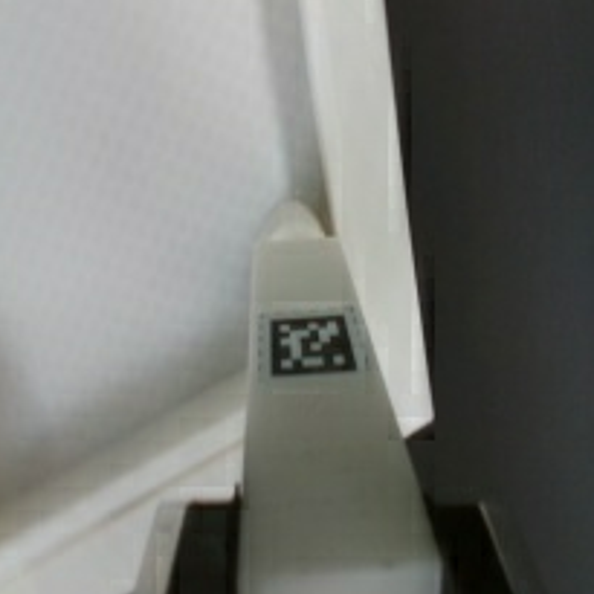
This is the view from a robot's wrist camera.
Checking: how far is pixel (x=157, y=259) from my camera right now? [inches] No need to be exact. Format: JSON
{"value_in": 8}

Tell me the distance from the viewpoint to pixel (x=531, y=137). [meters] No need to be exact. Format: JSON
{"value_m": 0.20}

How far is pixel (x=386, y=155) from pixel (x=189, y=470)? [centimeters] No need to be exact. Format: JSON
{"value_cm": 10}

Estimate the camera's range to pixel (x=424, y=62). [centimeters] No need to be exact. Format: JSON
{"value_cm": 19}

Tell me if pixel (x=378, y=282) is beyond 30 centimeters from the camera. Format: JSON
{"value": false}

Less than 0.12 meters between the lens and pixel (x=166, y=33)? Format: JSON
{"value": false}

